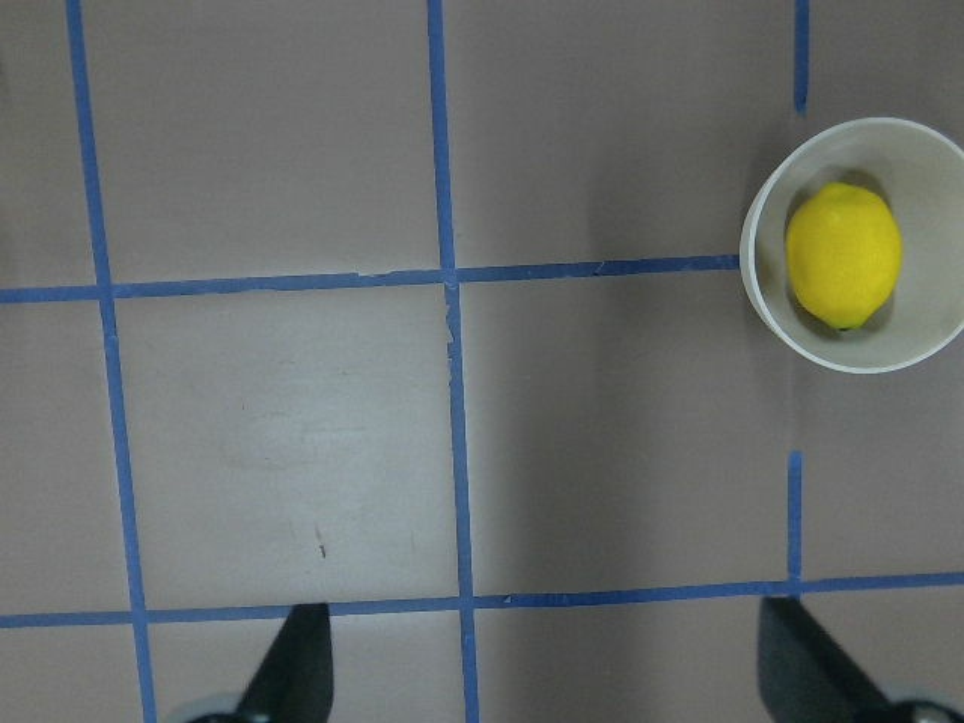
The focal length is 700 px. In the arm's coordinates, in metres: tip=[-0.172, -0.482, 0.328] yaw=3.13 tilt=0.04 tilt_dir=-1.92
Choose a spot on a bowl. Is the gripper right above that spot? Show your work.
Bowl: pixel (895, 157)
Where the gripper would land: (501, 408)
Offset right in the picture ≈ 0.252 m
Offset up in the picture ≈ 0.161 m
Picture right, in the arm's axes = (cos(yaw), sin(yaw)) = (cos(3.13), sin(3.13)) = (-1.000, 0.012)
Picture up, in the arm's axes = (-sin(yaw), cos(yaw)) = (-0.012, -1.000)
Move = offset right * picture right + offset up * picture up = 0.252 * (-1.000, 0.012) + 0.161 * (-0.012, -1.000) = (-0.254, -0.158) m
New position = tip + move = (-0.172, -0.482) + (-0.254, -0.158) = (-0.426, -0.640) m
Distance to move = sqrt((-0.254)^2 + (-0.158)^2) = 0.299 m
Lined up (within 0.02 m)? 0.299 >= 0.02, so no
